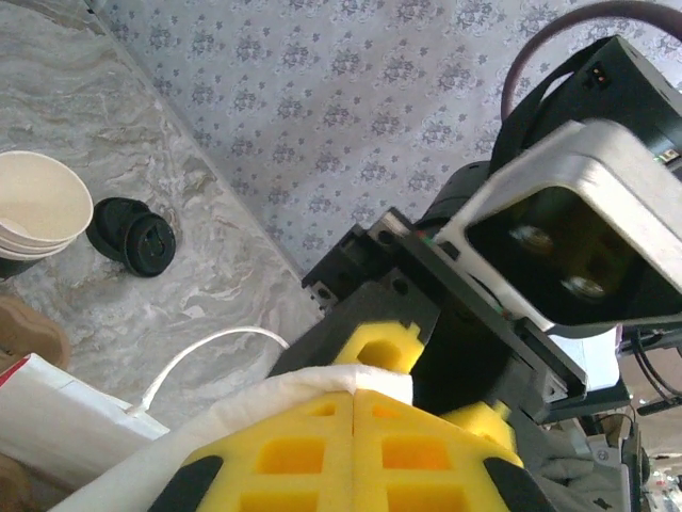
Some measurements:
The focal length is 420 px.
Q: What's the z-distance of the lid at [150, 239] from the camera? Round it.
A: 55 cm
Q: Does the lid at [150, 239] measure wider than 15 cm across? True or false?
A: False
